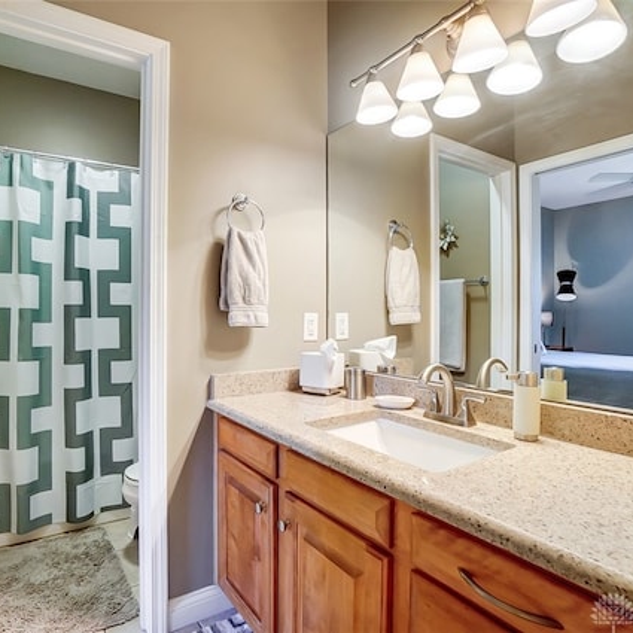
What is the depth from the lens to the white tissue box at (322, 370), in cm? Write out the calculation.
Edges: (298, 372), (344, 372)
Real size across the line of sight ≈ 18.6 cm
Apparent size = 344 - 298 = 46 px
Focal length ≈ 410 px
Depth = focal length * real size / apparent size = 410 * 18.6 / 46 = 165.8 cm
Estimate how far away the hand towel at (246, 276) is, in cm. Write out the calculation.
Edges: (243, 229), (243, 326)
Real size across the line of sight ≈ 37.5 cm
Apparent size = 326 - 229 = 97 px
Depth = focal length * real size / apparent size = 410 * 37.5 / 97 = 158.5 cm
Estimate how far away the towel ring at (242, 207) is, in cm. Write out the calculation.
Edges: (225, 213), (264, 213)
Real size across the line of sight ≈ 15.7 cm
Apparent size = 264 - 225 = 39 px
Depth = focal length * real size / apparent size = 410 * 15.7 / 39 = 165.1 cm
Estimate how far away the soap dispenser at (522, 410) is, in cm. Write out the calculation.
Edges: (523, 371), (529, 441)
Real size across the line of sight ≈ 18.2 cm
Apparent size = sqrt((529 - 523)^2 + (441 - 371)^2) = 70 px
Depth = focal length * real size / apparent size = 410 * 18.2 / 70 = 106.6 cm
